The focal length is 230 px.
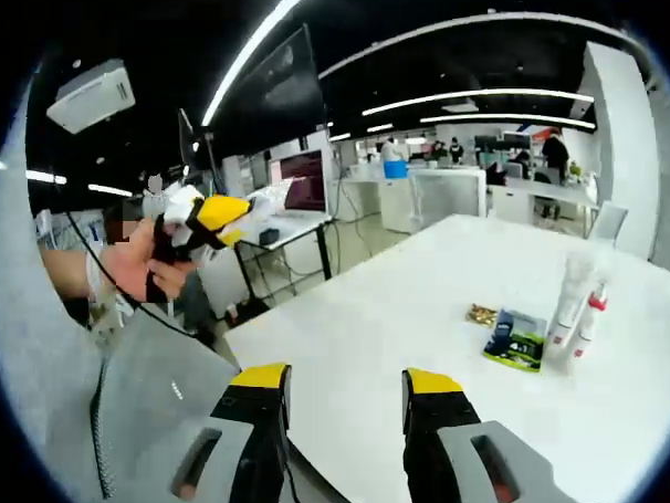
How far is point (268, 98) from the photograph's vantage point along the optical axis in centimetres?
66.1

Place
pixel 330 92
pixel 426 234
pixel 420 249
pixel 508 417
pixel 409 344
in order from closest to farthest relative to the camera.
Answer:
pixel 508 417
pixel 409 344
pixel 420 249
pixel 426 234
pixel 330 92

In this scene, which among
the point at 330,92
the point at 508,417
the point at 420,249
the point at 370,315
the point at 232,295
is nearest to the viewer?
the point at 508,417

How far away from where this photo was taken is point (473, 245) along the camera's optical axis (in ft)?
2.328

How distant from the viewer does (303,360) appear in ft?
1.252

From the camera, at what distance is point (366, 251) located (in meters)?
2.707

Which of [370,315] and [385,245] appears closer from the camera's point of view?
[370,315]

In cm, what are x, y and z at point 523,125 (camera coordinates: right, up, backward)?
(454.8, 318.1, -369.4)

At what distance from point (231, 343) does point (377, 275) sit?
413 mm

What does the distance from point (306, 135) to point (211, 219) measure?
532 mm

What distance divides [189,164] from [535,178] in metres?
4.184

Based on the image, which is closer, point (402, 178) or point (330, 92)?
point (402, 178)

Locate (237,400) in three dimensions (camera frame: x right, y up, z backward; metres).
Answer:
(-0.038, -0.056, -0.070)

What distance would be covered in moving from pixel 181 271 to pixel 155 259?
0.040m

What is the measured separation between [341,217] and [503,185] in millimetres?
2631

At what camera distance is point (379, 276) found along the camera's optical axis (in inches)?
24.68

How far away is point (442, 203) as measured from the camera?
1200 millimetres

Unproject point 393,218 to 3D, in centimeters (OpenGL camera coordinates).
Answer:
(77.3, 44.7, -304.7)

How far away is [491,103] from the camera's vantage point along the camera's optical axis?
395.8cm

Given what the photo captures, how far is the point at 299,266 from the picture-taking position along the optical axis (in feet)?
7.195

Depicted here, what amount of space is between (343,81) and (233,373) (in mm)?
4494

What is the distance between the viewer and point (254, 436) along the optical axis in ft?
0.170
